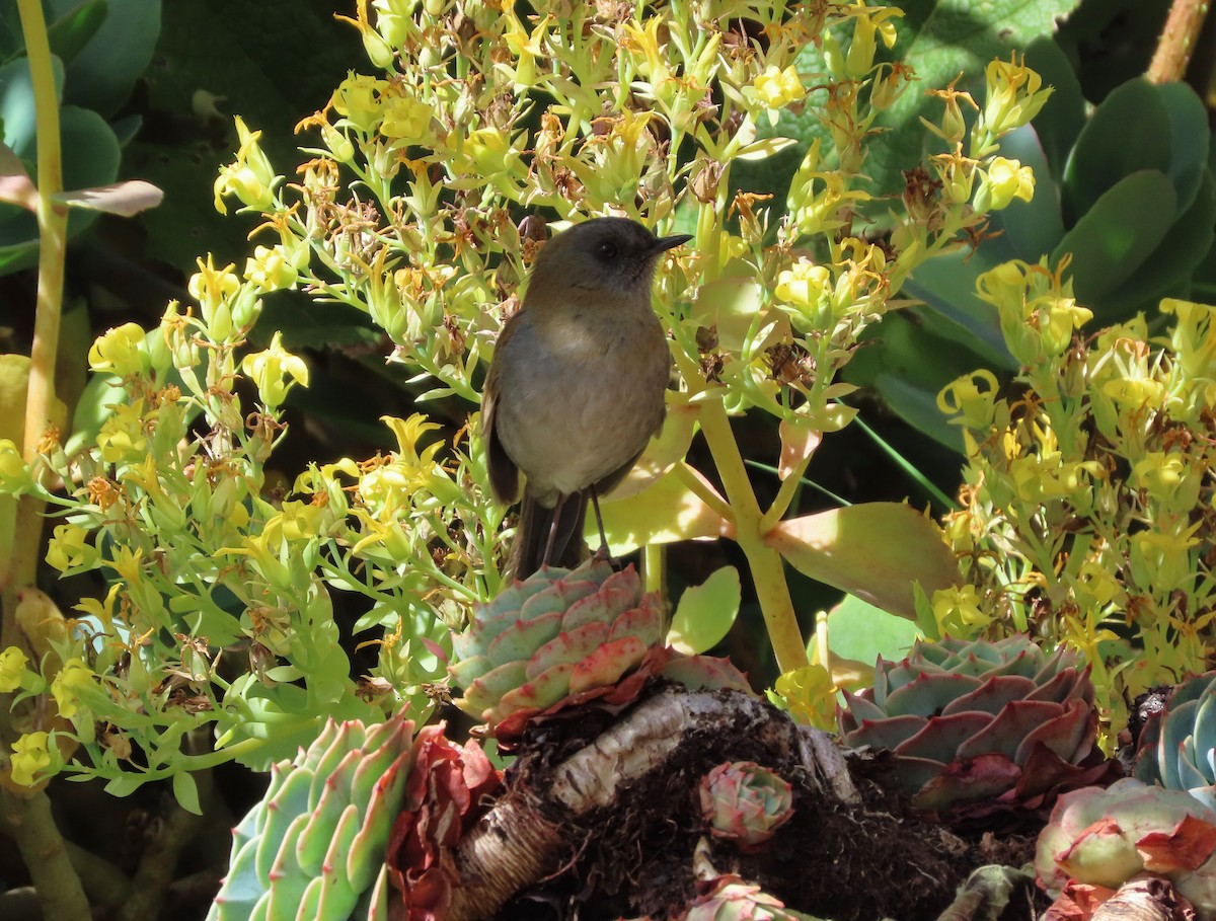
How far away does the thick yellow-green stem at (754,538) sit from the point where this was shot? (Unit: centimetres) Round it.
about 74cm
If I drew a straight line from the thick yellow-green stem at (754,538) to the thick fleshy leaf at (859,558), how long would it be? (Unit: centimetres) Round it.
about 4cm
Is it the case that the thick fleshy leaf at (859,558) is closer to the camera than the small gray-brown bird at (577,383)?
yes
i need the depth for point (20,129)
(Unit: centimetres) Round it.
about 81cm
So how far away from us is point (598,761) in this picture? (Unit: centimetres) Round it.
about 55cm
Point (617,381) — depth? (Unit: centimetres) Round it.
about 85cm
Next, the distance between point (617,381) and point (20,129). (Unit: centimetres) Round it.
about 26cm
